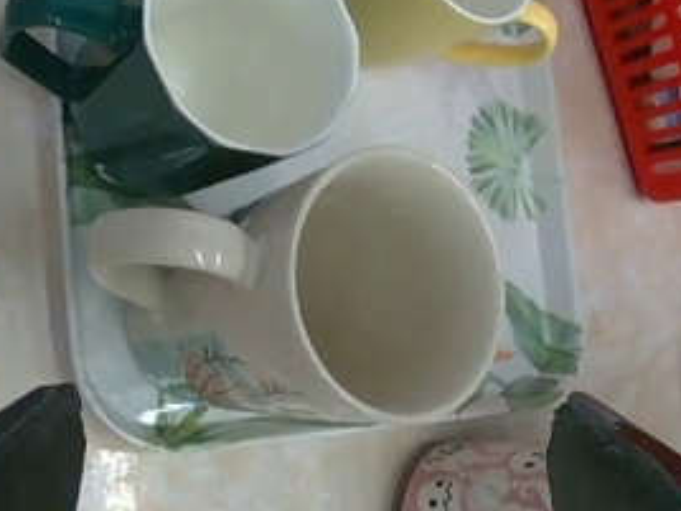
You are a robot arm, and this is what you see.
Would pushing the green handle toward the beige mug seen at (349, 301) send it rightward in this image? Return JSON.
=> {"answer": "yes"}
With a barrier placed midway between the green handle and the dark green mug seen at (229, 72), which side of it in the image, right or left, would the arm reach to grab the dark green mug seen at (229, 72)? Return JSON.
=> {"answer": "right"}
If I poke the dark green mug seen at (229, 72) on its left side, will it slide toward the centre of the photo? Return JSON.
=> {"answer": "yes"}
